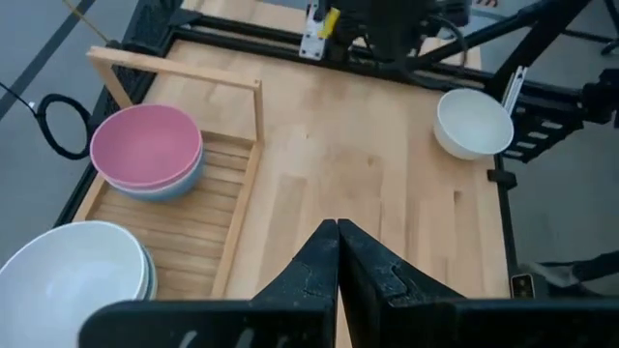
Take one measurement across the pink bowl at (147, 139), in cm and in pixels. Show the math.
True size ~ 14.9 cm
Opposite edges: (90, 146), (201, 146)
Size in pixels = 201 - 90 = 111 px
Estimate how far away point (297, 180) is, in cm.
57.6
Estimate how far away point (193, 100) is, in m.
0.628
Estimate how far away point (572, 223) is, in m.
1.569
